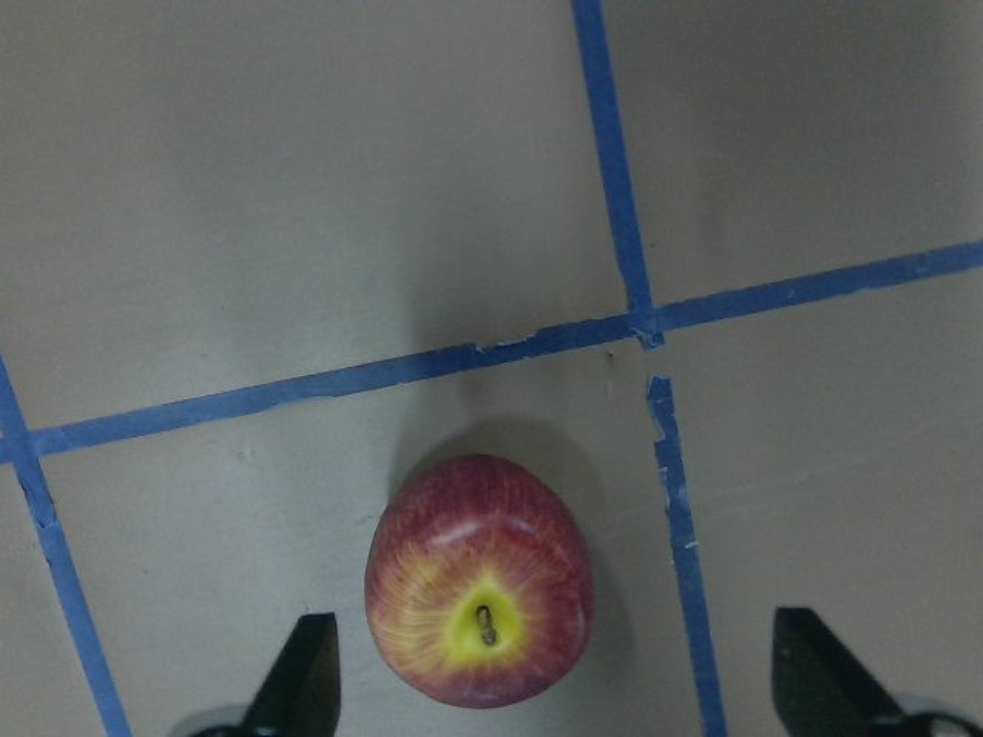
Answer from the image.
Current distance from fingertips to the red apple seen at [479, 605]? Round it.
6 cm
